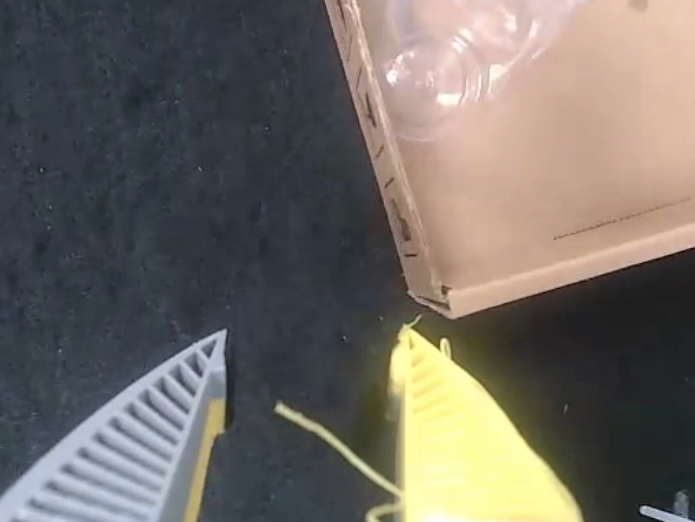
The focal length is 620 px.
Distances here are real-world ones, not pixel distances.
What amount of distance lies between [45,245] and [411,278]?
0.12 meters

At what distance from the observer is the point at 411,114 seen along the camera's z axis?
0.691 feet

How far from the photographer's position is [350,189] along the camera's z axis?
0.21m

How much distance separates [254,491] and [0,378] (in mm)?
92

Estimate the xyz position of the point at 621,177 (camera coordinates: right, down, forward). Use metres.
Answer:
(0.090, -0.028, 0.215)

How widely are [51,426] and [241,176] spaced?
0.10 meters

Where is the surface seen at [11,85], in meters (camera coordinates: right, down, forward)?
(-0.113, -0.059, 0.202)

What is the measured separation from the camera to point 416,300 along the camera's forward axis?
0.21m

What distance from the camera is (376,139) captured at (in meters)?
0.18

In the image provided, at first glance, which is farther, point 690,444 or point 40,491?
point 690,444

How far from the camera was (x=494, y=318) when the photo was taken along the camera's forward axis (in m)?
0.21

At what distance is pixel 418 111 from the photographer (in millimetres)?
211

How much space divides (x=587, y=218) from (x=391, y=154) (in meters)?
0.09

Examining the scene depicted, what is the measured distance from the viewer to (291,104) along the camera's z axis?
208mm

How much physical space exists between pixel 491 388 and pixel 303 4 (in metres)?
0.14

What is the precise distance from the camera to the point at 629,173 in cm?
21.5

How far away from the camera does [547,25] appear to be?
21.5 cm

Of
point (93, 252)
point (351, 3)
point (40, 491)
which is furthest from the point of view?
point (93, 252)

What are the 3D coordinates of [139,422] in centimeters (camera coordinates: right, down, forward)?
(-3.3, 2.6, 9.8)

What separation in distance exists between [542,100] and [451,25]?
0.129 feet

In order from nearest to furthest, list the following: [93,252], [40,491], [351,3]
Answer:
[40,491] < [351,3] < [93,252]

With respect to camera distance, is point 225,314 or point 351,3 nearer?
point 351,3
